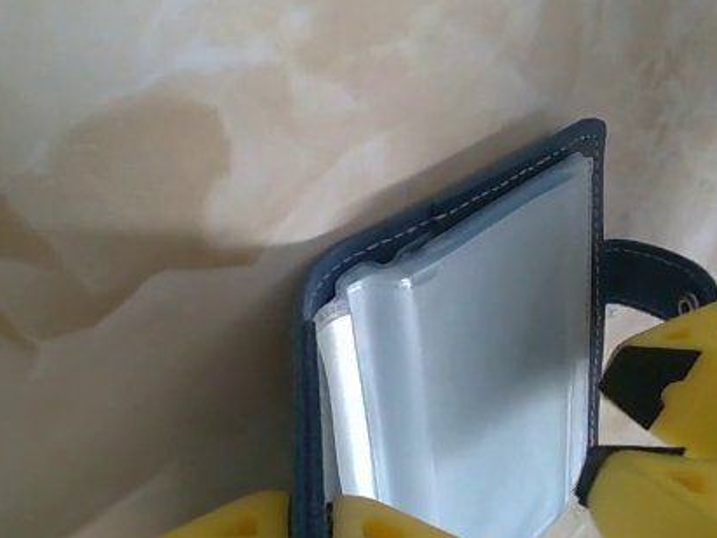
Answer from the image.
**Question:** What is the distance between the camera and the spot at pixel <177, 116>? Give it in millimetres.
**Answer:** Its depth is about 88 mm.

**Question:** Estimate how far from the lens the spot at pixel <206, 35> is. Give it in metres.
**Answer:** It's about 0.088 m away.

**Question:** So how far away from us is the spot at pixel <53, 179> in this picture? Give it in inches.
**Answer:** About 3.1 in from the camera.

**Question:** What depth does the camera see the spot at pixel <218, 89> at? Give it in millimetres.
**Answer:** 91 mm.

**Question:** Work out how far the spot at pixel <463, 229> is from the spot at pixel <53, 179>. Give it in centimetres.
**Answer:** Roughly 7.5 cm.

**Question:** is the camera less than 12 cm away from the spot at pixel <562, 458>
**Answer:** No

